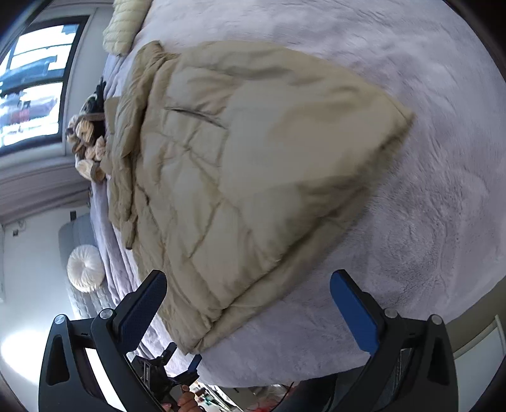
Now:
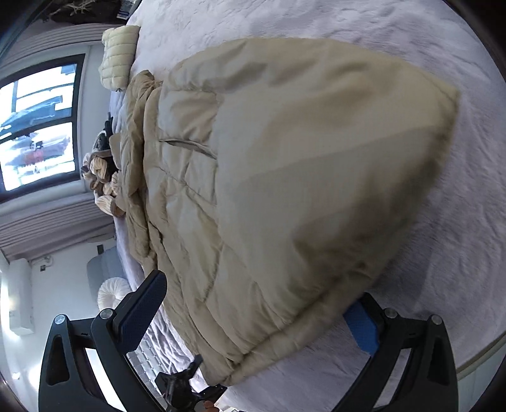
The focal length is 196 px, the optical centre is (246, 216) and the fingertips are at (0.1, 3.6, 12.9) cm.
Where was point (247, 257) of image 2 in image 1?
[246, 208]
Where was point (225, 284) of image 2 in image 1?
[219, 235]
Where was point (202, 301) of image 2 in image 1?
[189, 256]
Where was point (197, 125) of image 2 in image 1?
[211, 100]
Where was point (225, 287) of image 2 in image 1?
[218, 237]
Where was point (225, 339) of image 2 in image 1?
[207, 294]
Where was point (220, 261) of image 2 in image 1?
[216, 215]
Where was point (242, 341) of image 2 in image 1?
[226, 292]
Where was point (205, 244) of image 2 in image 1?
[202, 201]
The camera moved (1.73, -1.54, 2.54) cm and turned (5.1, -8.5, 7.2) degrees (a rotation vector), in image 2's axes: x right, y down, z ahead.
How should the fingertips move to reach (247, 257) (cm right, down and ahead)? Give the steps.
In image 1: (246, 208)
Lens distortion: small
Corrected for the turn = (246, 208) rotated by (-5.1, 8.5, -7.2) degrees = (275, 224)
Shift in y = 224 - 257 = -33 px
Pixels from centre = 224 - 216 = 8 px
Depth = (focal length * move down - pixels from centre * move ahead) / shift = (196 * (-1.54) - 8 * 2.54) / (-33) = (-301.84 - 20.32) / (-33) = -322.16 / (-33) = 9.8 cm
Right of the camera = (x - centre x) * depth / focal length = (247 - 246) * 9.8 / 196 = 0.1 cm
Down from the camera = (y - centre y) * depth / focal length = (257 - 216) * 9.8 / 196 = 2.1 cm
Offset = (right, down, depth) - fingertips = (0.1, 2.1, 9.8) - (0.1, 3.6, 12.9) = (0.0, -1.5, -3.1) cm
Would closing now pinch that exact spot? no
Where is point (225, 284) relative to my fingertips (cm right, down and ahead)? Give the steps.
In image 1: (219, 235)
Lens distortion: too large to triangulate
Depth by eye ~ 11.9 cm
Right of the camera ~ -1.3 cm
Down from the camera ~ 4.3 cm
Offset = (right, down, depth) - fingertips = (-1.3, 4.3, 11.9) - (0.1, 3.6, 12.9) = (-1.4, 0.7, -1.0) cm
Would closing now pinch that exact spot? yes
